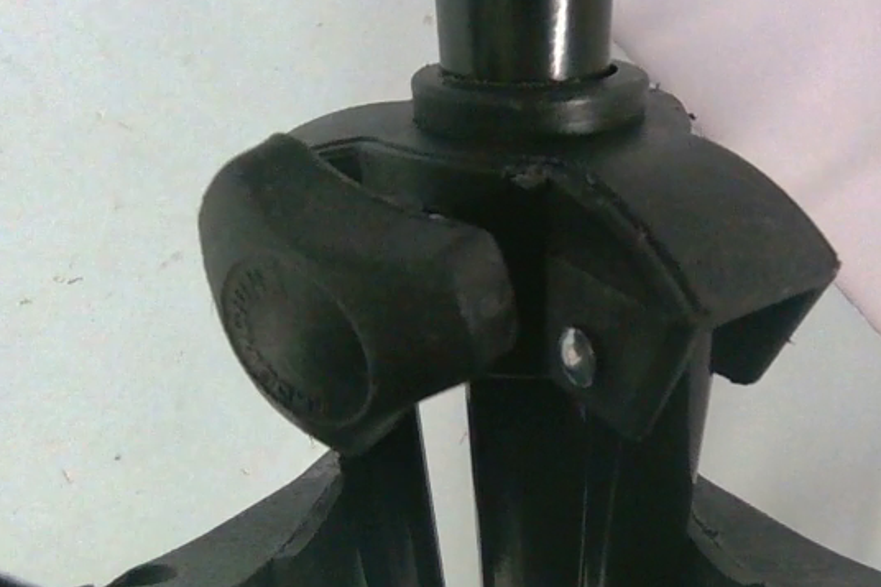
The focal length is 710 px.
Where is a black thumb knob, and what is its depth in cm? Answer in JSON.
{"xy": [360, 283], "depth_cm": 6.3}
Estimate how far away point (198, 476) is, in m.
0.25
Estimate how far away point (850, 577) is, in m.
0.07
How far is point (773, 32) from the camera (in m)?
0.35
